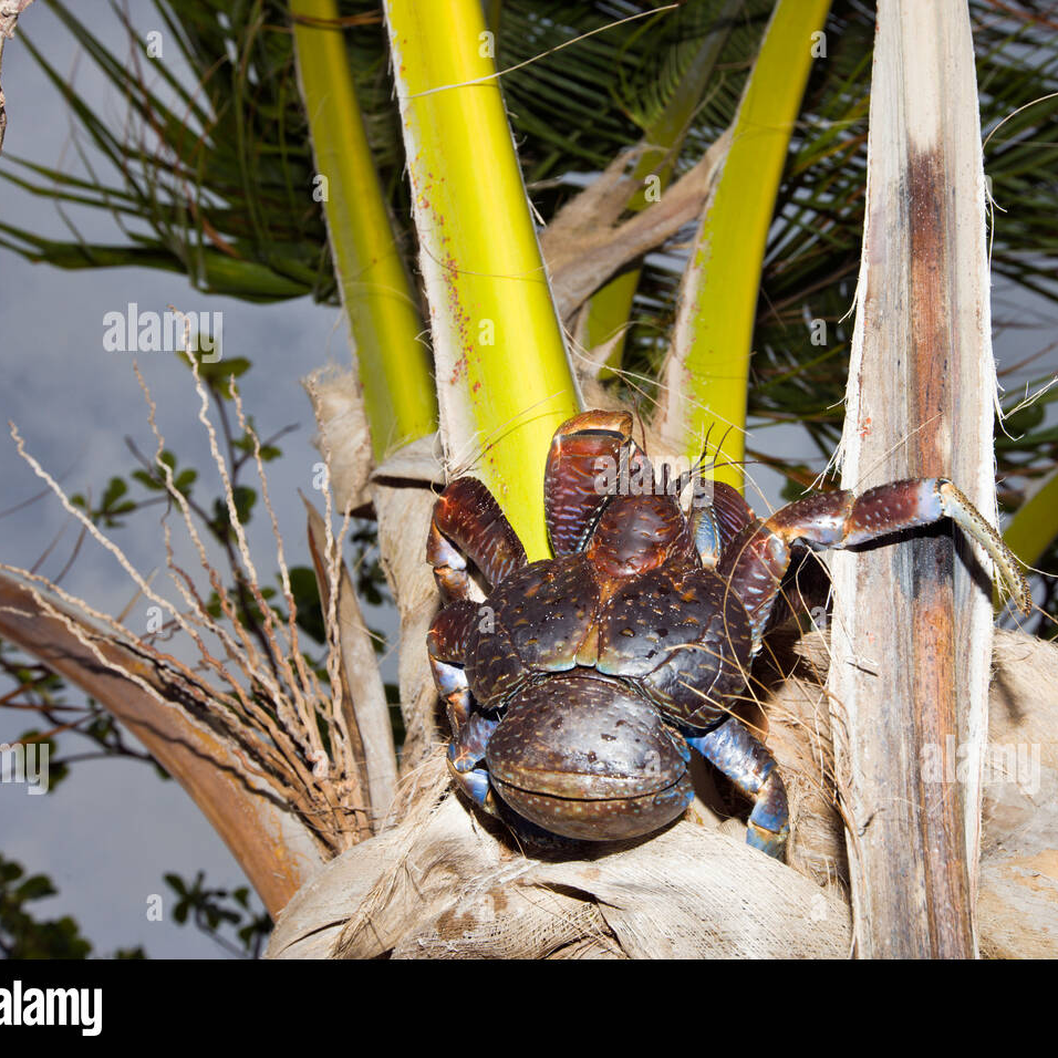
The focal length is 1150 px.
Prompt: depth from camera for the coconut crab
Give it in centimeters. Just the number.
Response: 55.9

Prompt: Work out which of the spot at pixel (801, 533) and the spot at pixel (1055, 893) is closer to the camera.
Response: spot at pixel (801, 533)

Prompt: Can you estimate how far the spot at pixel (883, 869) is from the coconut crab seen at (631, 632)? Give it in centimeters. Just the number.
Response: 16.6

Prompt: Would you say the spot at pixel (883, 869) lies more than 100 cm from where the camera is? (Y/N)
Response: N

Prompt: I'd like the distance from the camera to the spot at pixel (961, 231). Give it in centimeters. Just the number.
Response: 57.1

